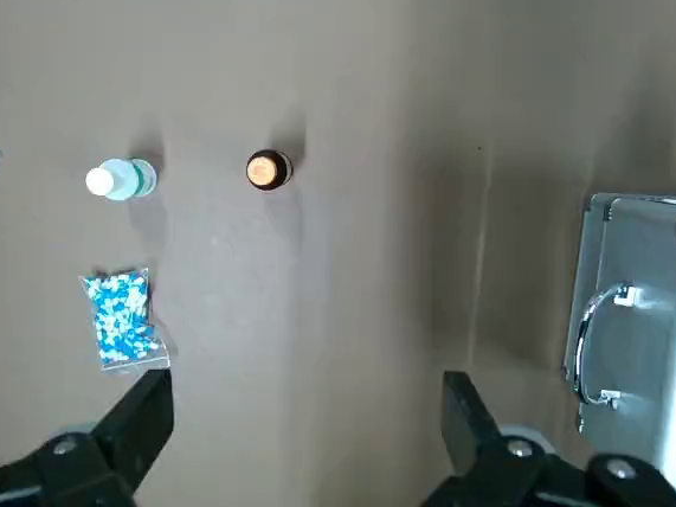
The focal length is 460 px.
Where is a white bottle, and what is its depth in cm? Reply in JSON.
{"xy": [117, 180], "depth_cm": 48.8}
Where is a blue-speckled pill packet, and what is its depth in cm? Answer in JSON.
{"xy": [128, 344], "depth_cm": 59.7}
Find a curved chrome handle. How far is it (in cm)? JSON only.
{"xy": [620, 293], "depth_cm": 39.5}
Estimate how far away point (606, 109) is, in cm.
55.2
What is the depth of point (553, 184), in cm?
56.6
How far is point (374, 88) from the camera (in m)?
0.553
